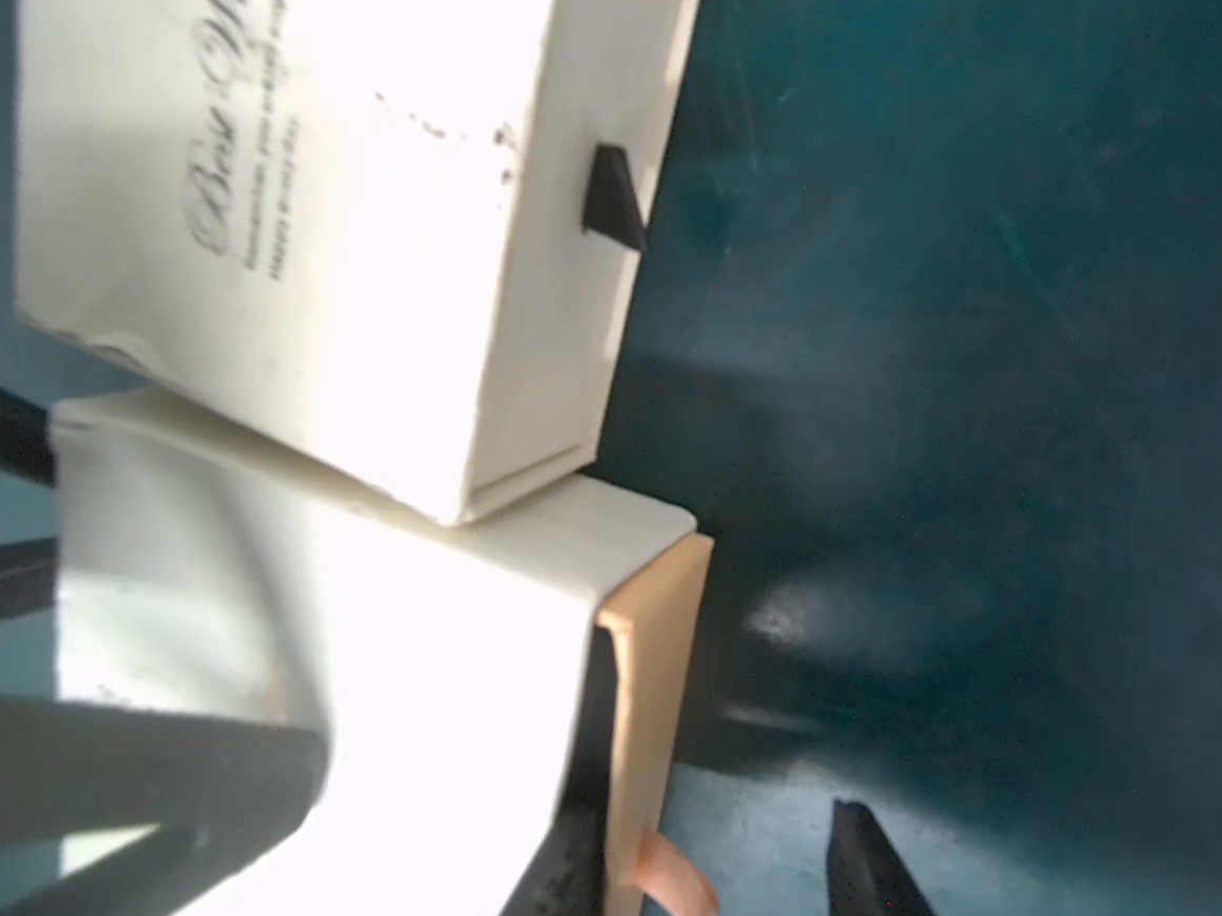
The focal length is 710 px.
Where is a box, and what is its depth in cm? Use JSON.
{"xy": [348, 37], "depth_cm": 8.0}
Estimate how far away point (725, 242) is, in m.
0.108
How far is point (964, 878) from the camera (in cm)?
11.2
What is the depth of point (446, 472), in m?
0.086
